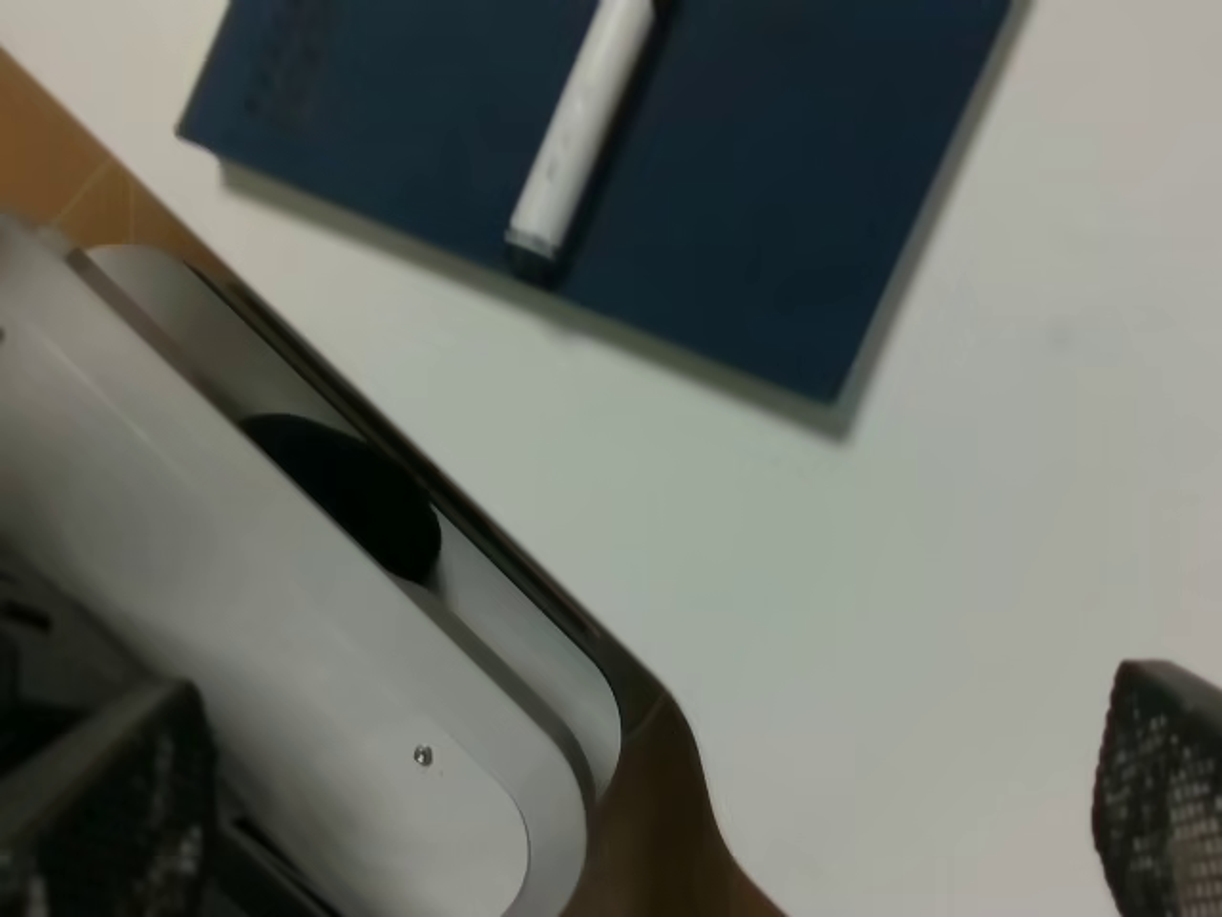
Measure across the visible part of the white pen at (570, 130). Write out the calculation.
Actual size ≈ 1.7 cm
Edge pixels: (550, 122), (604, 144)
Apparent size = √((604 − 550)² + (144 − 122)²) = 58 px
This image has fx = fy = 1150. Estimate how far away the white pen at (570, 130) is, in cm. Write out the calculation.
Distance from the camera = focal length × actual size / apparent size = 1150 × 1.7 / 58 = 33.7 cm
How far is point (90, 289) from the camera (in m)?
0.580
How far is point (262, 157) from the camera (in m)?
0.348
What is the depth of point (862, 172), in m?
0.327
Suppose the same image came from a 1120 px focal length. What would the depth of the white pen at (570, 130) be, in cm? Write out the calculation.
Distance from the camera = focal length × actual size / apparent size = 1120 × 1.7 / 58 = 32.8 cm
